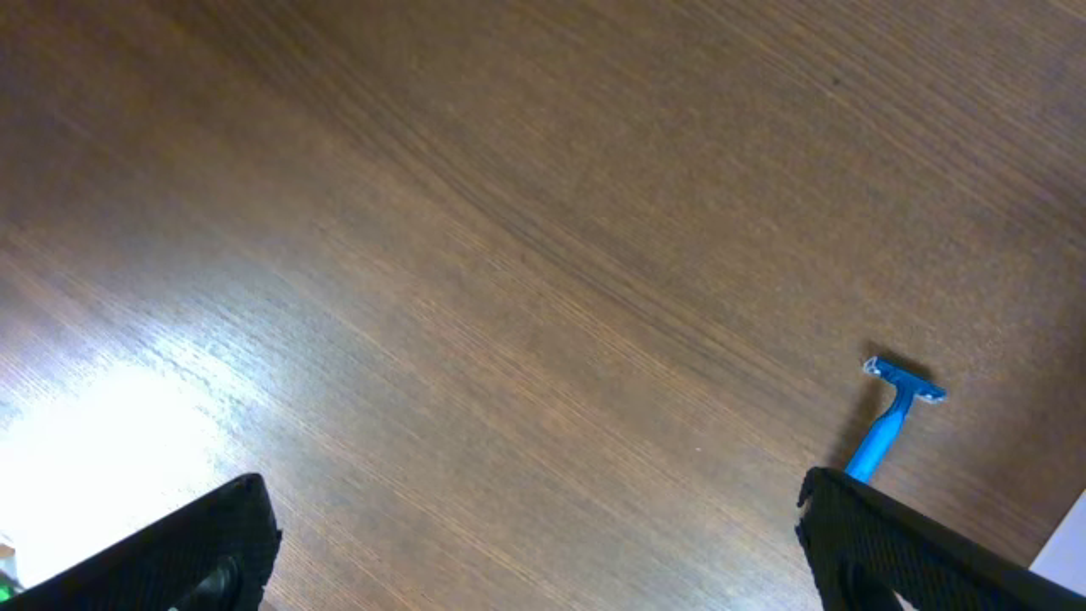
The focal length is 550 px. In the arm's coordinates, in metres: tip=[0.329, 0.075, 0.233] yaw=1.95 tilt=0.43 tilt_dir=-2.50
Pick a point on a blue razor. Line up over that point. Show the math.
Blue razor: at (913, 387)
Spot straight below the gripper: (590, 346)
Gap right in the picture ≈ 0.182 m
Gap up in the picture ≈ -0.018 m
Picture right, in the arm's axes = (cos(yaw), sin(yaw)) = (cos(1.95), sin(1.95)) = (-0.370, 0.929)
Picture up, in the arm's axes = (-sin(yaw), cos(yaw)) = (-0.929, -0.370)
Move = gap right * picture right + gap up * picture up = 0.182 * (-0.370, 0.929) + (-0.018) * (-0.929, -0.370) = (-0.051, 0.176) m
New position = tip + move = (0.329, 0.075) + (-0.051, 0.176) = (0.278, 0.251) m
Length of the move = sqrt((-0.051)^2 + 0.176^2) = 0.183 m
Lined up to begin with (within 0.02 m)? 0.183 >= 0.02, so no
